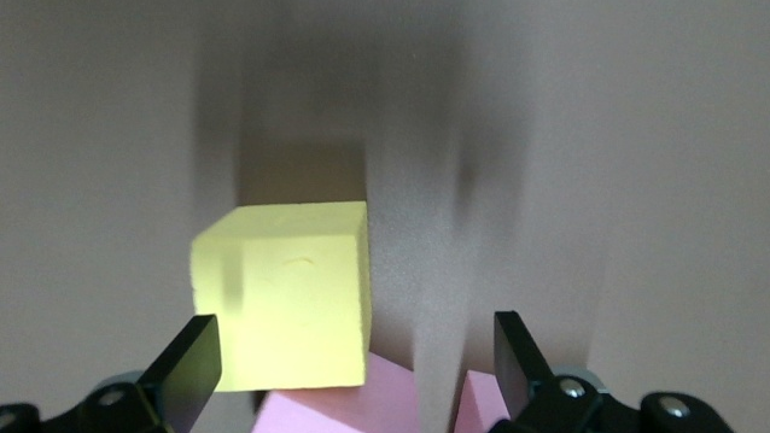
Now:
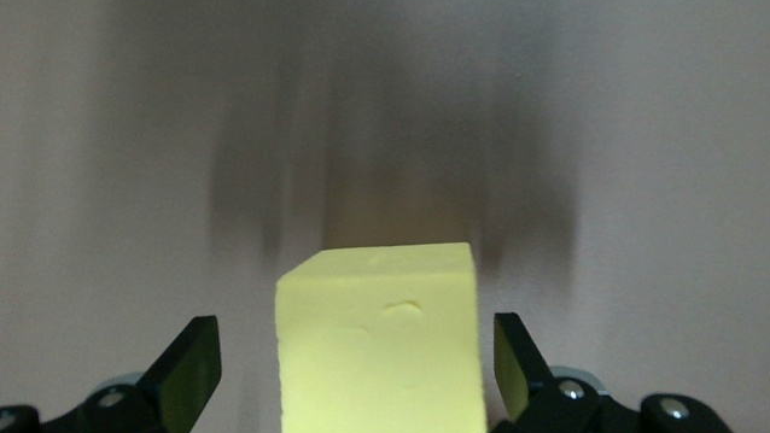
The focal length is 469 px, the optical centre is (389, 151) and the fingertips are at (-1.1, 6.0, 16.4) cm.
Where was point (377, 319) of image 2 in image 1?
[277, 272]
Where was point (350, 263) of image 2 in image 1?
[259, 223]
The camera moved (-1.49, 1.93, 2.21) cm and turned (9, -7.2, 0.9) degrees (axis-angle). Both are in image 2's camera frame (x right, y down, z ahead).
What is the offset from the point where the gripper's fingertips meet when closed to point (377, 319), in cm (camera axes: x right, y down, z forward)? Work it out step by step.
Same point in image 1: (277, 272)
Lens distortion: small
Without the rotation = (277, 272) rotated by (-9, 7.2, -0.9) degrees = (336, 352)
Shift in x = 336 - 377 = -41 px
Pixels from centre = 336 - 389 = -53 px
Depth = (focal length * move right - pixels from centre * move ahead) / shift = (469 * (-1.49) - (-53) * 2.21) / (-41) = (-698.81 - (-117.13)) / (-41) = -581.68 / (-41) = 14.2 cm
Right of the camera = (x - centre x) * depth / focal length = (377 - 389) * 14.2 / 469 = -0.4 cm
Down from the camera = (y - centre y) * depth / focal length = (319 - 151) * 14.2 / 469 = 5.1 cm
Offset = (right, down, depth) - fingertips = (-0.4, 5.1, 14.2) - (-1.1, 6.0, 16.4) = (0.7, -0.9, -2.2) cm
Between the fingers? maybe
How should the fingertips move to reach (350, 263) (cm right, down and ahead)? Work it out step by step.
Same point in image 1: (259, 223)
Lens distortion: small
Without the rotation = (259, 223) rotated by (-9, 7.2, -0.9) degrees = (319, 300)
Shift in y = 300 - 263 = 37 px
Pixels from centre = 300 - 151 = 149 px
Depth = (focal length * move down - pixels from centre * move ahead) / shift = (469 * 1.93 - 149 * 2.21) / 37 = (905.17 - 329.29) / 37 = 575.88 / 37 = 15.6 cm
Right of the camera = (x - centre x) * depth / focal length = (350 - 389) * 15.6 / 469 = -1.3 cm
Down from the camera = (y - centre y) * depth / focal length = (263 - 151) * 15.6 / 469 = 3.7 cm
Offset = (right, down, depth) - fingertips = (-1.3, 3.7, 15.6) - (-1.1, 6.0, 16.4) = (-0.2, -2.3, -0.8) cm
Between the fingers? no
